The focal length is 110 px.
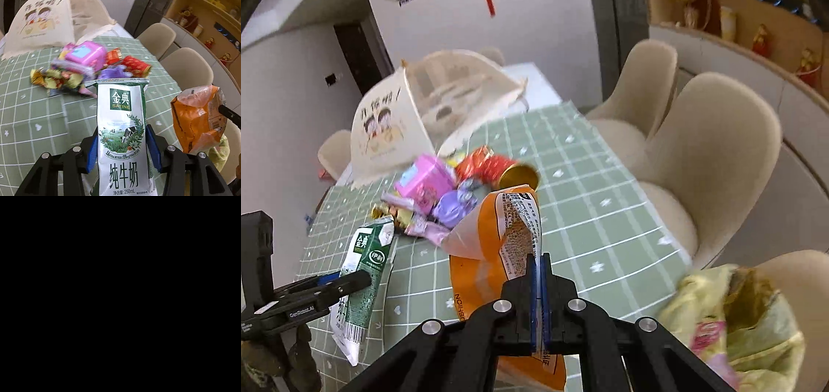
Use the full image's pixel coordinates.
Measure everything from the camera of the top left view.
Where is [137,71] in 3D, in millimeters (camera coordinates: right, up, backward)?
(49, 80, -315)

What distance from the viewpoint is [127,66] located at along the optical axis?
1.072 ft

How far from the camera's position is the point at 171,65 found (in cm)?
77.1

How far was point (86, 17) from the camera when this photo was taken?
1.577 feet

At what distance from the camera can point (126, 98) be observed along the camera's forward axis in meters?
0.122

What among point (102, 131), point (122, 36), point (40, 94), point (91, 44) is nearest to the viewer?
point (102, 131)

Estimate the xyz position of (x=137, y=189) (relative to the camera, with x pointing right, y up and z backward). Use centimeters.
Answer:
(1.5, -8.4, -7.3)

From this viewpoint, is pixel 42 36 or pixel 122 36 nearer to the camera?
pixel 42 36

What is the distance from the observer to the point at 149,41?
100.3cm

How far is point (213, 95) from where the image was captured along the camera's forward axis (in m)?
0.154

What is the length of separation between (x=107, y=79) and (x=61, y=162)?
0.332 ft

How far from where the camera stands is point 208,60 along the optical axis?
2.263 feet

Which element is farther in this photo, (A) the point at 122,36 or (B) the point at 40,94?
(A) the point at 122,36

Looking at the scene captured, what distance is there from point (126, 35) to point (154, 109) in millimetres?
494

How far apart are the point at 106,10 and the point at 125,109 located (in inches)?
79.76

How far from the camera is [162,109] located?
0.316m

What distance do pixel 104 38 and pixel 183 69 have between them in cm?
59.0

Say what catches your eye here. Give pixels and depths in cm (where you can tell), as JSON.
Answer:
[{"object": "pink toy box", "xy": [86, 55], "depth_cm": 23.8}, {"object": "round counter", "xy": [23, 112]}, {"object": "cream tote bag", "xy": [40, 25]}]
